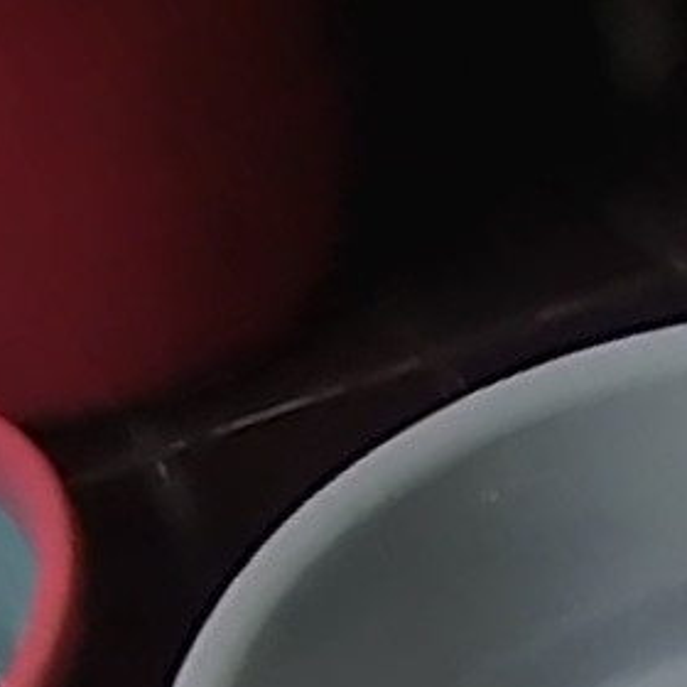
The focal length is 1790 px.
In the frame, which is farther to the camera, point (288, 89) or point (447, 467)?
point (288, 89)

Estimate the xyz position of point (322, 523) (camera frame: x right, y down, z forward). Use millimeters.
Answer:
(-7, 61, 606)

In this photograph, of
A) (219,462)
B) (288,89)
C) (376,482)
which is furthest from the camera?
(288,89)

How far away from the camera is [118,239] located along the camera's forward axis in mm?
1208

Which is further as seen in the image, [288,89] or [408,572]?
[288,89]

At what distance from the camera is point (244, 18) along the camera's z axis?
106.0 cm

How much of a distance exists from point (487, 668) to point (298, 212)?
0.707 m

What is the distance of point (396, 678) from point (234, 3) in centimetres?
52.2

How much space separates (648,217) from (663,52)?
0.364ft

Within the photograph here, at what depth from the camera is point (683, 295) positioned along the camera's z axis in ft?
3.232

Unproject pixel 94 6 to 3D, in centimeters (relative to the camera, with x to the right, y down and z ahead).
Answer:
(-12.7, -17.2, 94.9)

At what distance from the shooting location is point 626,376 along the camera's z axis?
65.0 centimetres

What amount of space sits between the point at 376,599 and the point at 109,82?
508 millimetres

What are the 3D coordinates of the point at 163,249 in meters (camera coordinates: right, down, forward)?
(-0.123, -0.064, 1.251)

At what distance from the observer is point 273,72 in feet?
3.740

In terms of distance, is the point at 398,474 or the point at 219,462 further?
the point at 219,462

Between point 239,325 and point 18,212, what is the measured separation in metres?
0.286

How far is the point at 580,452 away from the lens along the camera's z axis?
2.121 ft

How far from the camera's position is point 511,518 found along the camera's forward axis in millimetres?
642

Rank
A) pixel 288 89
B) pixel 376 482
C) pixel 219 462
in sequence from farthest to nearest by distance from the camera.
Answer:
pixel 288 89 → pixel 219 462 → pixel 376 482

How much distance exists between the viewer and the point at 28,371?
1294 mm

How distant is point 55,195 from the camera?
1.116 m

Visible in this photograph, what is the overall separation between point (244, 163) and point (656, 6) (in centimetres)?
29.1
